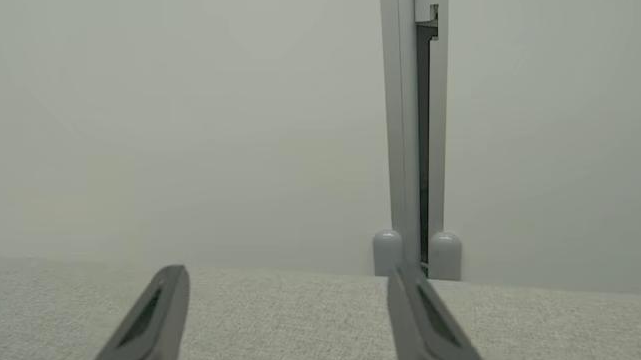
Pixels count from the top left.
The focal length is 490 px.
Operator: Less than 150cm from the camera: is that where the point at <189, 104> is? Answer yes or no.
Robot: Yes
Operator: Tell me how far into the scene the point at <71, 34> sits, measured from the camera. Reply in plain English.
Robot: About 66.0cm from the camera.
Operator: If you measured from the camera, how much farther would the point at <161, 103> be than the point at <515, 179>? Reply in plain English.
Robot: Roughly 8.8cm farther from the camera.
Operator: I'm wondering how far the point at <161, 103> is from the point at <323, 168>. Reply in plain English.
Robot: It comes to 24.2cm.
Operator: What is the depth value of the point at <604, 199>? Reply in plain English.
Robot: Around 56.1cm.
